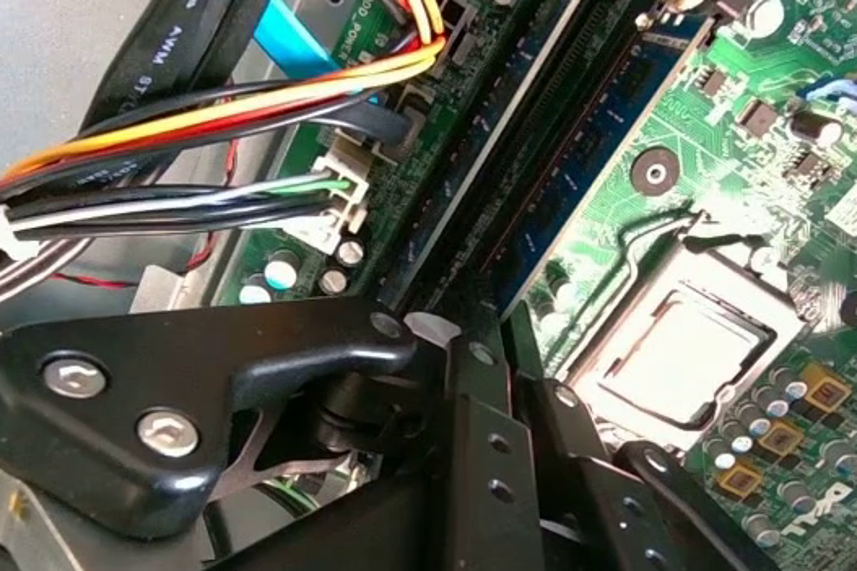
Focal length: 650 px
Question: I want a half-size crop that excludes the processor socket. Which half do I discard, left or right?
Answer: Right.

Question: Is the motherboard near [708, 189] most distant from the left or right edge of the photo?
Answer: Left.

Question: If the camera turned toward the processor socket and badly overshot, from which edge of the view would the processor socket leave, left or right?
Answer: Left.

